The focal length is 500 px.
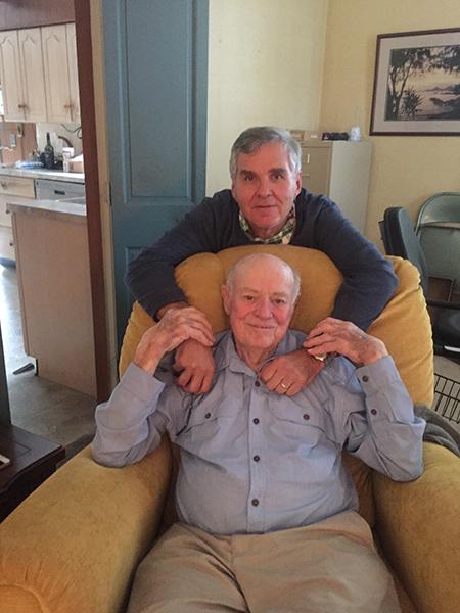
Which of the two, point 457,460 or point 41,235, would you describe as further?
point 41,235

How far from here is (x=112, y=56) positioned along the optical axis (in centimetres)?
217

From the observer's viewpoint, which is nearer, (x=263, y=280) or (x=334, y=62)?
(x=263, y=280)

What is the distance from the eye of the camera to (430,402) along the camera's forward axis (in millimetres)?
1367

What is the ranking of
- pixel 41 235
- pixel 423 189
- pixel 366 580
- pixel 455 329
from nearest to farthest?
pixel 366 580, pixel 455 329, pixel 41 235, pixel 423 189

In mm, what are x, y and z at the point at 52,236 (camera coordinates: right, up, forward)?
(-957, 378, 2676)

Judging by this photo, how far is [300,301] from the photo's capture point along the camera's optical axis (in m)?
1.47

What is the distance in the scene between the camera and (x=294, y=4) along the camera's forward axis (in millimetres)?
3162

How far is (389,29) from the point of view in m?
3.38

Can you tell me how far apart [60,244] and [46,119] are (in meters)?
2.79

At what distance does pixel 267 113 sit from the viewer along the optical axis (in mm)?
3102

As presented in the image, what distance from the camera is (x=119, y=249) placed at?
240 centimetres

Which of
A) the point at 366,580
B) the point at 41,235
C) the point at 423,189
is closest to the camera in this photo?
the point at 366,580

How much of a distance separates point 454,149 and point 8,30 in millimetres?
4236

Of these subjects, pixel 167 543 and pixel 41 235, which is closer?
pixel 167 543

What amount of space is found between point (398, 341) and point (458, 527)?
1.67ft

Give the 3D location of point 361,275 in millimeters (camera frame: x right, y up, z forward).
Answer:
(368, 87, 1391)

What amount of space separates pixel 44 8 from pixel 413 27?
319cm

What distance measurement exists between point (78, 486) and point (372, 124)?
329 centimetres

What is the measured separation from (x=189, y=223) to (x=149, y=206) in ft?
2.86

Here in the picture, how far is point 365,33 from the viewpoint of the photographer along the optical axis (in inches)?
136

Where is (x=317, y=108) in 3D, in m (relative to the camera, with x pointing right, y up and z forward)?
(0.65, 1.48, 3.70)

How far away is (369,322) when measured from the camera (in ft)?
4.42
